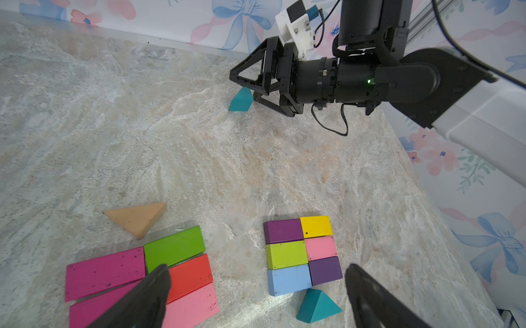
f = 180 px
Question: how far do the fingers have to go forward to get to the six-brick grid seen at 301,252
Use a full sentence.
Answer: Ignoring sideways offset, the six-brick grid seen at 301,252 is ahead of the fingertips along the gripper's axis by 4.9 in.

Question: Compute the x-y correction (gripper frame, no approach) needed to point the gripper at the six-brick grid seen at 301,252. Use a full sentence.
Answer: The in-plane displacement from the gripper axis to the six-brick grid seen at 301,252 amounts to 2.5 in to the right and 5.5 in down.

